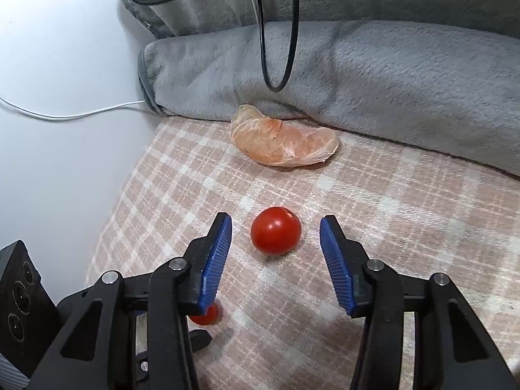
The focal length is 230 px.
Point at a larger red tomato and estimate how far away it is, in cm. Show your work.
Pixel: (276, 228)
Endpoints: (250, 230), (301, 230)
Span in pixels = 301 - 250 = 51 px
Real span ≈ 3.1 cm
Depth = focal length · real span / span in pixels = 230 · 3.1 / 51 = 14.0 cm
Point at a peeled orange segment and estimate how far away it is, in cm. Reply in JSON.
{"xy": [272, 142], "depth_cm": 17.2}
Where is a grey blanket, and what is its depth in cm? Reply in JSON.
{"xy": [415, 105], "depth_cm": 11.5}
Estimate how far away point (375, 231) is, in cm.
13.0
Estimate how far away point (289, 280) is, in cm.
13.9
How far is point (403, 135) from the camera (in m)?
0.137
